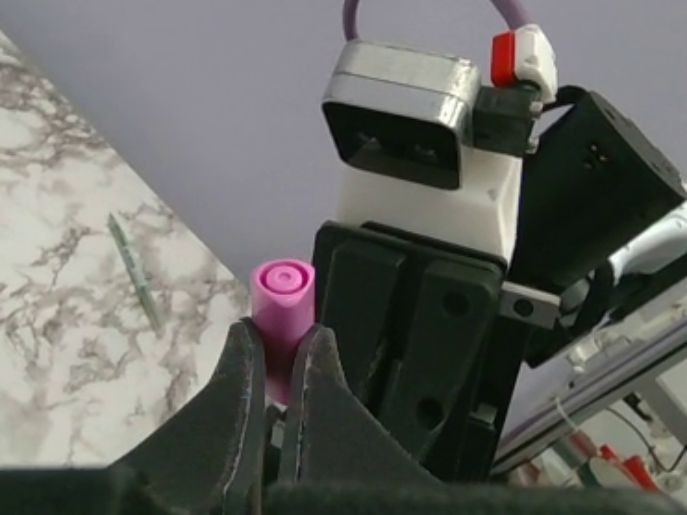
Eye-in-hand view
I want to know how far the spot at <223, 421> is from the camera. From the viewpoint of this photo, the spot at <223, 421> is 0.092 metres away.
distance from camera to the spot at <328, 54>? The distance between the lens and the spot at <328, 54> is 0.814 metres.
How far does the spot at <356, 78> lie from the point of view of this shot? The spot at <356, 78> lies at roughly 0.207 metres from the camera.
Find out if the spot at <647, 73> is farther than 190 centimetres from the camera No
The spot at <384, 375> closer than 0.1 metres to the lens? No
